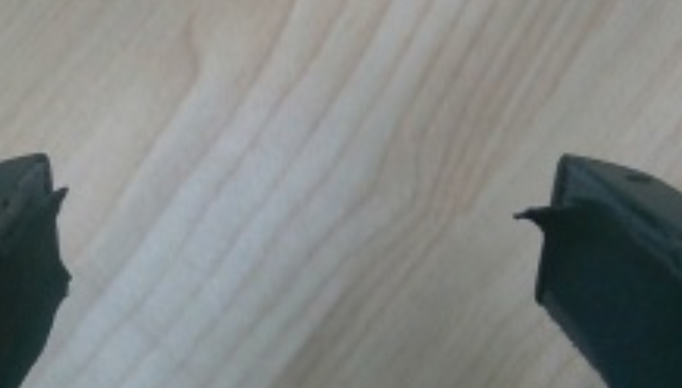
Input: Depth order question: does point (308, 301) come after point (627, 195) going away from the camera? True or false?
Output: True.
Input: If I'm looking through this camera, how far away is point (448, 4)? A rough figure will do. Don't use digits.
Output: Six inches.
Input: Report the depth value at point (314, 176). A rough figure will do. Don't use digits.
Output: Six inches.
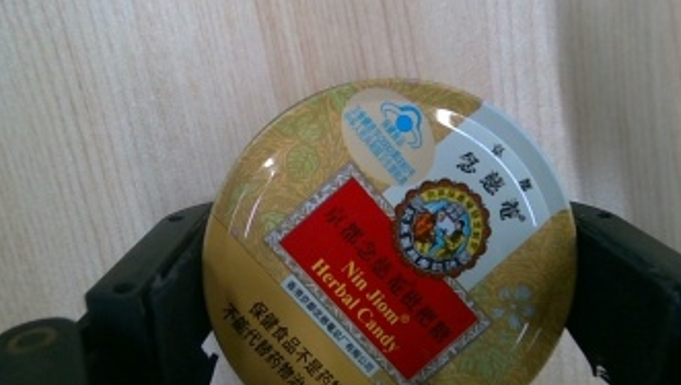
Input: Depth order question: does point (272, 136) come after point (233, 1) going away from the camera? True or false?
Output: False.
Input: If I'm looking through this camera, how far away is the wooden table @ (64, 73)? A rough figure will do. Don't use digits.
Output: Four inches.
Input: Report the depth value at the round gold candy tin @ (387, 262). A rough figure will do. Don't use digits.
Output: Three inches.
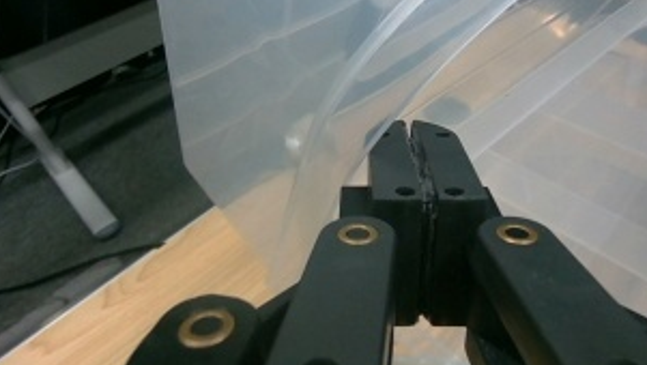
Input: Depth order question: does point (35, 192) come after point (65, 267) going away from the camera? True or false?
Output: True.
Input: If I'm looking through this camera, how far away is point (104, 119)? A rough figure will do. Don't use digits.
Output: Seventy-two inches.
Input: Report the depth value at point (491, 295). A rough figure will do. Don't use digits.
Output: Three inches.
